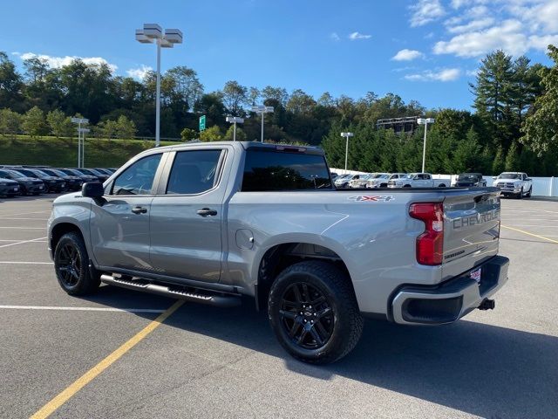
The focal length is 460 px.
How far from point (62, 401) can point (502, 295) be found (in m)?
5.60

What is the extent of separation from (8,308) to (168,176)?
8.49 feet

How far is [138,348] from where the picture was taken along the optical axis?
4.34 meters

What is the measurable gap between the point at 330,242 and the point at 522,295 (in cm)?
409

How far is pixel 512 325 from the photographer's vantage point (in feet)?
17.0

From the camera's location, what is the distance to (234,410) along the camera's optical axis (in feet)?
10.6

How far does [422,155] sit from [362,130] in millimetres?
17715

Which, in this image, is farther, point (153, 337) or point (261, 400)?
point (153, 337)

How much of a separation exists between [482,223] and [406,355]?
142cm

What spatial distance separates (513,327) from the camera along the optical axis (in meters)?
5.11

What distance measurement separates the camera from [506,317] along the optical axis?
547cm

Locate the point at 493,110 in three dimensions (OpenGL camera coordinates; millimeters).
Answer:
(33897, 15608, -72375)

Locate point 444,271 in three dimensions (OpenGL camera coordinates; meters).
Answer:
(1.27, -0.48, -3.53)

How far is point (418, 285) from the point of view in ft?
11.4

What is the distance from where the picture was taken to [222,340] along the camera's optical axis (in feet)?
15.2

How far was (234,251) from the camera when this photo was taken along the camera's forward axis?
14.4 feet

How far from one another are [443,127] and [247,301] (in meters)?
64.2

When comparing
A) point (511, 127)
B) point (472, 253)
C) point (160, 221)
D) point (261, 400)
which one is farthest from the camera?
point (511, 127)

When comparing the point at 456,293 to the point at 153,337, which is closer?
the point at 456,293

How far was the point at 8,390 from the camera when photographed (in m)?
3.47

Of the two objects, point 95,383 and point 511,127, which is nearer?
point 95,383

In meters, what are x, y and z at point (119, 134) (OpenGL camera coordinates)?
(-27.35, 12.81, -78.88)

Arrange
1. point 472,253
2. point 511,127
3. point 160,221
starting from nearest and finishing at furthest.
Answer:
point 472,253 < point 160,221 < point 511,127
